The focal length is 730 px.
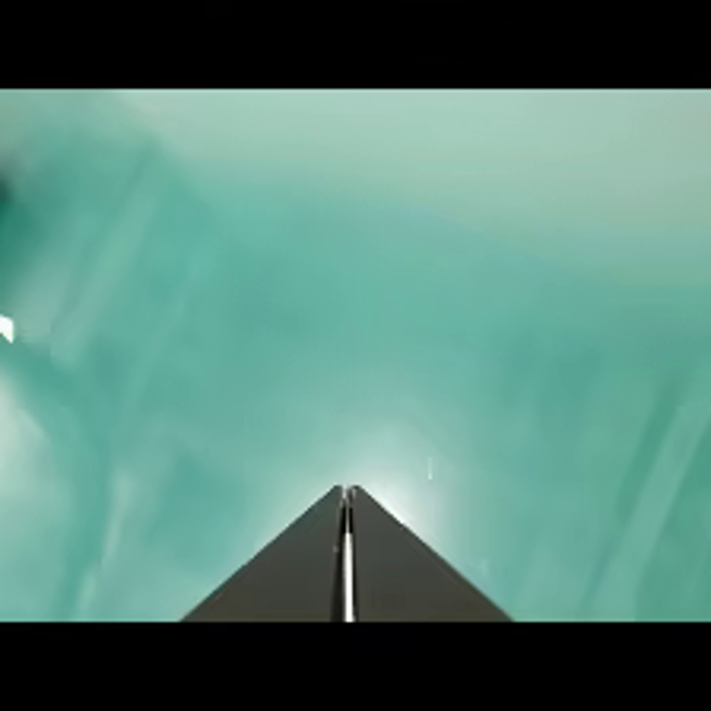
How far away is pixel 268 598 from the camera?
111 mm

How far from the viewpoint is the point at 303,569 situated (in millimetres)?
122

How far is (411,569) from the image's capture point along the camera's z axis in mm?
121

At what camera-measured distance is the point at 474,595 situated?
4.42 inches

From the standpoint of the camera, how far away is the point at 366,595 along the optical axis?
0.12 m

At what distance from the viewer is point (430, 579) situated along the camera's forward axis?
117mm

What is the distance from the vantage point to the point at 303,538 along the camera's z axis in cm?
13.6

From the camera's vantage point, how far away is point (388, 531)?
138 millimetres
